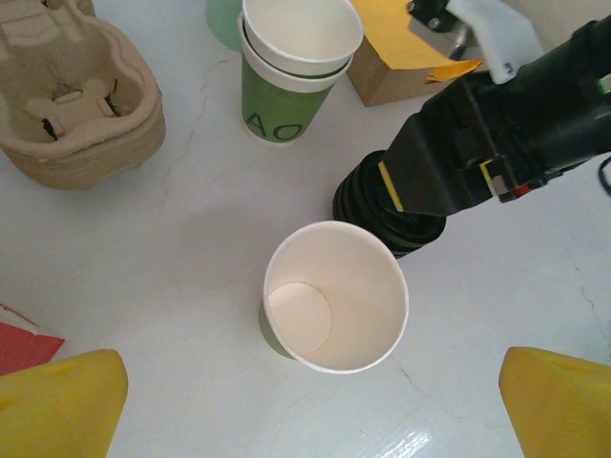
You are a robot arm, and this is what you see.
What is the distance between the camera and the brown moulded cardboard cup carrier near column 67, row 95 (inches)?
11.0 in

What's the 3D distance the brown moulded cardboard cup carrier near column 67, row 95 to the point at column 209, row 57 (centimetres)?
15.5 cm

